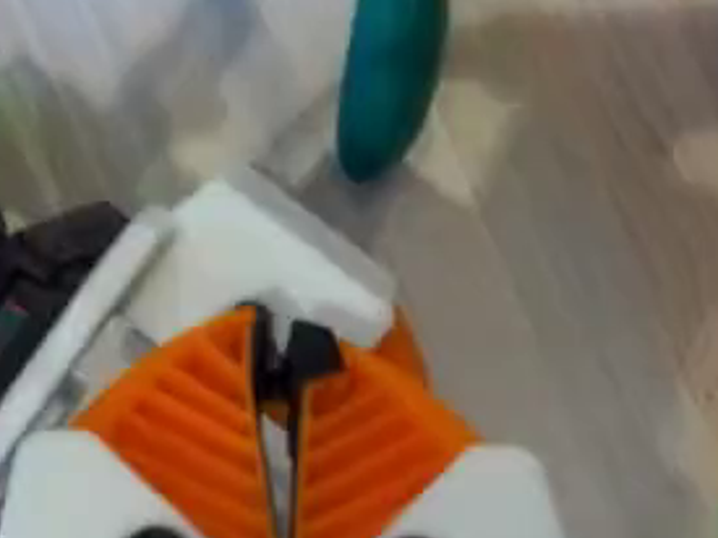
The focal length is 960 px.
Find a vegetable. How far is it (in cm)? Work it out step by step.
Pixel: (395, 40)
Edge pixels: (345, 49), (441, 65)
Apparent size = √((441 − 345)² + (65 − 49)²) = 97 px
Actual size ≈ 3.5 cm
Depth = focal length × actual size ÷ apparent size = 960 × 3.5 ÷ 97 = 34.6 cm
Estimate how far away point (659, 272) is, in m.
0.359
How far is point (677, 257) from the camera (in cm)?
35.6
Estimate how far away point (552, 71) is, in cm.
35.1
